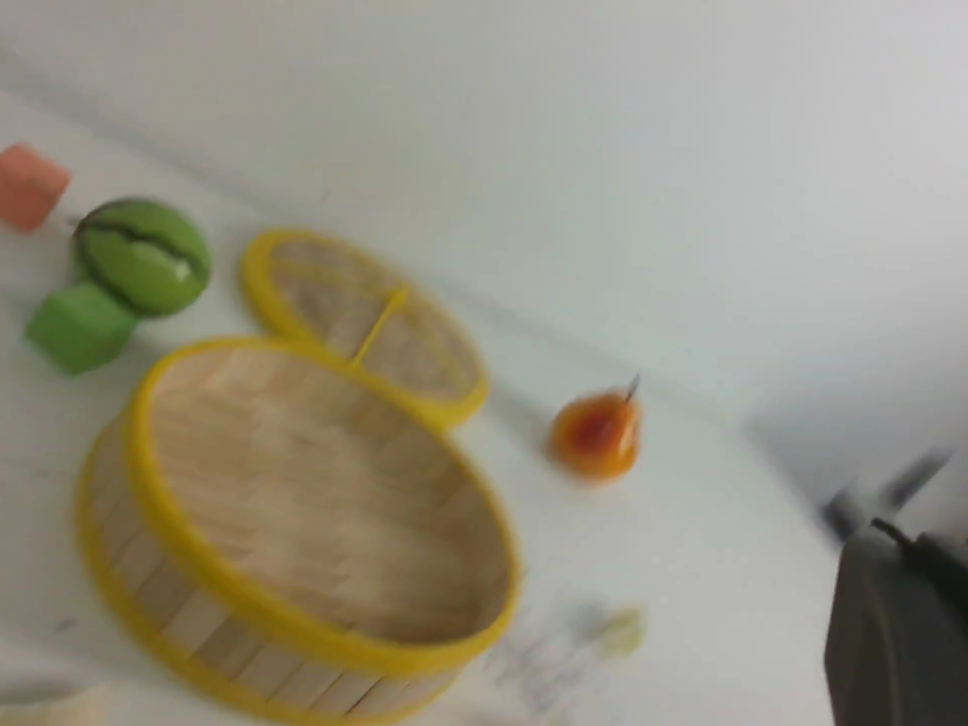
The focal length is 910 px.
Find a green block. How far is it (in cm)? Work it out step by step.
Position in the image: (80, 329)
Edges: (53, 361), (108, 293)
Apparent size = √((108 - 53)² + (361 - 293)²) = 87 px
True size ≈ 4.6 cm
Distance = focal length · true size / apparent size = 910 · 4.6 / 87 = 48.1 cm
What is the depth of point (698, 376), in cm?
114.0
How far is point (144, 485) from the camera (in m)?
0.40
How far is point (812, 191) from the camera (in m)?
1.00
